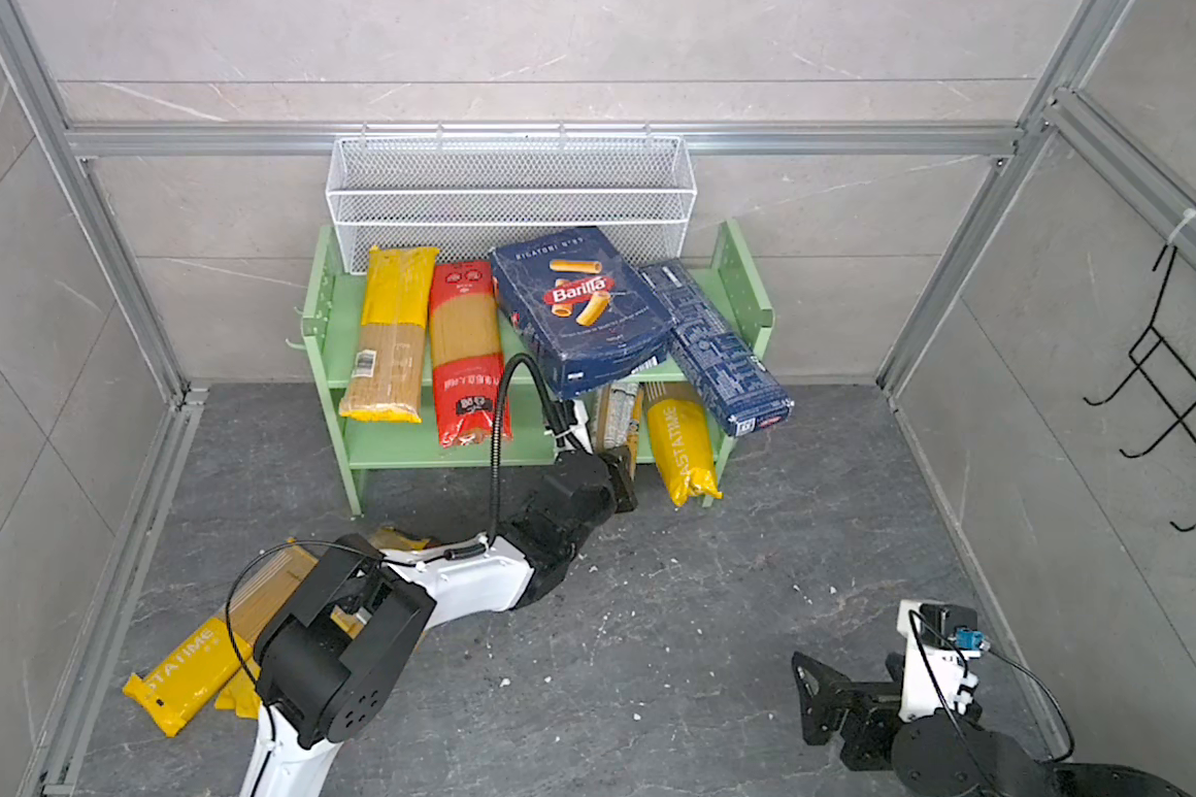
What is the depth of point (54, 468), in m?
0.946
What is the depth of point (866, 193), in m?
1.009
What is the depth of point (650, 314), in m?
0.824
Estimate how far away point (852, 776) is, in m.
0.847
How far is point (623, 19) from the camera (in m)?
0.839
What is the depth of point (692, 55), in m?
0.871
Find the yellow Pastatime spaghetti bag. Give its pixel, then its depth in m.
(680, 435), 0.942 m
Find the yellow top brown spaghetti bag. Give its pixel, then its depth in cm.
(390, 363), 82.6 cm
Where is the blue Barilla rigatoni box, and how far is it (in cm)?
(595, 317), 83.4 cm
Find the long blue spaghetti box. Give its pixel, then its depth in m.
(745, 399), 0.782 m
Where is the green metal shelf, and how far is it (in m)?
(749, 304), 0.823 m
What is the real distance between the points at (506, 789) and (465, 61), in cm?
83.1
